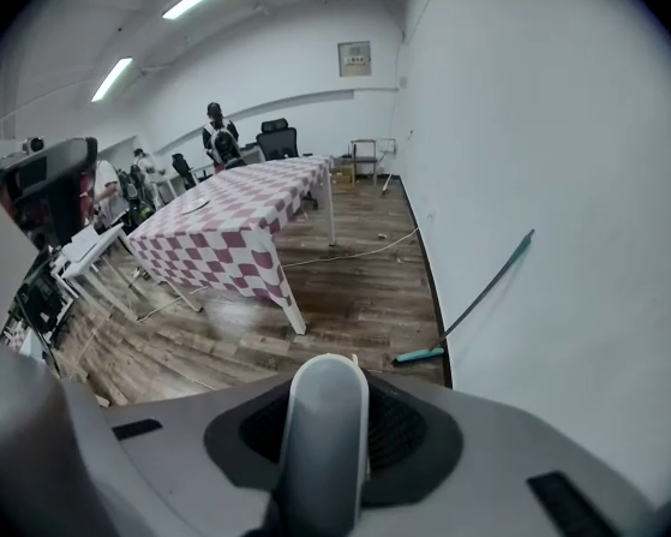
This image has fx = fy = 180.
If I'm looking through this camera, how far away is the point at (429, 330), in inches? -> around 38 inches
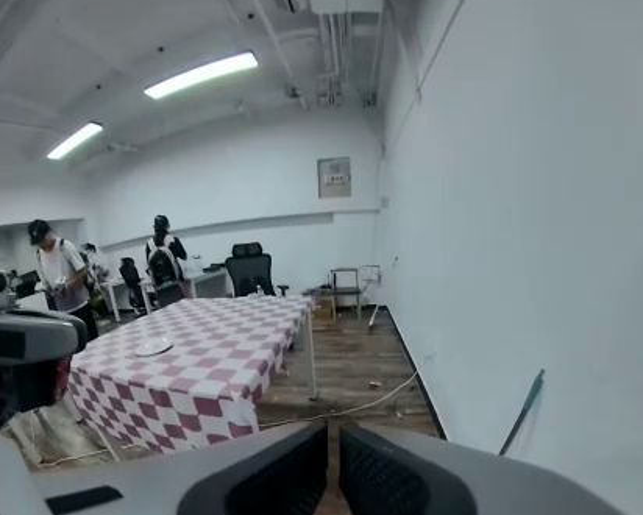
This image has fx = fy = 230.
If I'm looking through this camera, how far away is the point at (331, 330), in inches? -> around 106 inches
